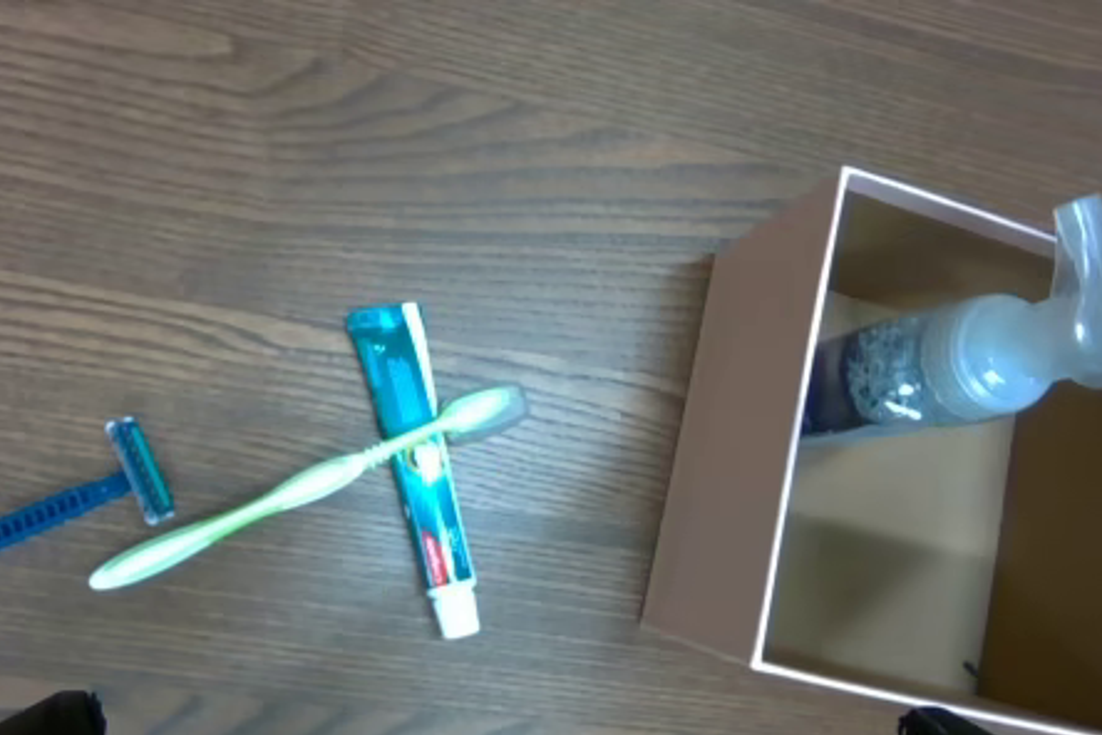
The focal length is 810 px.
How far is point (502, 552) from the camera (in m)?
0.360
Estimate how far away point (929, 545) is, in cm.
40.4
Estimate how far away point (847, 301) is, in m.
0.402
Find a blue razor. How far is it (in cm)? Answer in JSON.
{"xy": [140, 480], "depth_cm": 31.9}
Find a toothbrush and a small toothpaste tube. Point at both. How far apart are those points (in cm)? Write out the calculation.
Toothbrush: pixel (482, 410), depth ≈ 34.2 cm
Small toothpaste tube: pixel (383, 326), depth ≈ 35.2 cm
Difference across the image ≈ 5.7 cm
Depth difference = 35.2 - 34.2 = 1.0 cm
Straight-line distance = √(difference across the image² + depth difference²) = √(5.7² + 1.0²) = 5.8 cm
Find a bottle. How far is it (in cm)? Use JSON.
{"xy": [956, 363], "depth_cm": 26.5}
